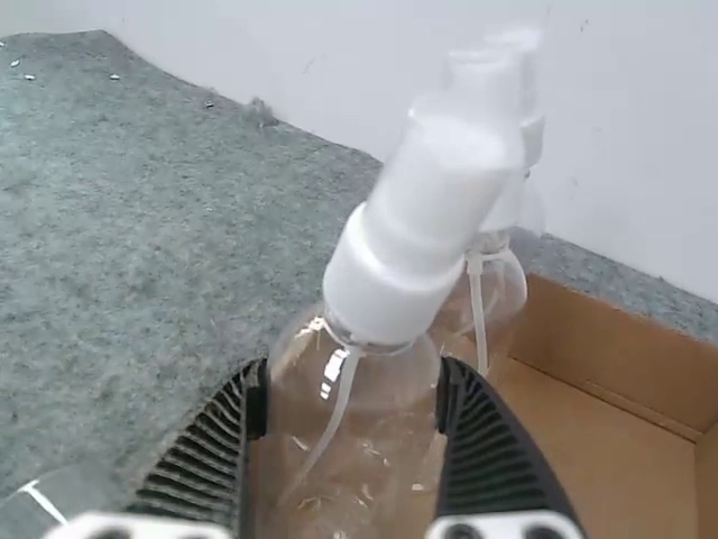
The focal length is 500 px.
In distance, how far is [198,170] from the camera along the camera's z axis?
1.164 feet

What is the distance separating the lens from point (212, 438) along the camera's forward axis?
94mm

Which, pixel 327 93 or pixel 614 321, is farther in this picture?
pixel 327 93

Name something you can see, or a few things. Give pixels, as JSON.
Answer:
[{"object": "clear bottle", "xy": [353, 428]}]

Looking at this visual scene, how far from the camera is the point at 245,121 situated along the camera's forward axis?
0.43 metres

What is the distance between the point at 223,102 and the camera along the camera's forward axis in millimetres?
449

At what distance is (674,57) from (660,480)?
0.692ft

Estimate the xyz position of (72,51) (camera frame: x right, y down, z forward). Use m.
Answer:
(-0.290, -0.214, 0.494)

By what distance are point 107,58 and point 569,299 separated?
1.595 ft

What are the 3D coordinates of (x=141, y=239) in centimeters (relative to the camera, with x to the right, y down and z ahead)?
(-12.9, -1.7, 28.6)

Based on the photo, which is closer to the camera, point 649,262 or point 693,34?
point 693,34

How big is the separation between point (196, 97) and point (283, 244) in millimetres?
228

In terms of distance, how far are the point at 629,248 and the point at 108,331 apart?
306 mm

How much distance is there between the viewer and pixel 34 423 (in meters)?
0.19

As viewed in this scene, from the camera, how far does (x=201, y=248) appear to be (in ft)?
0.94

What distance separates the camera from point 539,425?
223 mm

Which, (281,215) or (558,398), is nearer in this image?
(558,398)

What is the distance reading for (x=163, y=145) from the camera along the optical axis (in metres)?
0.37
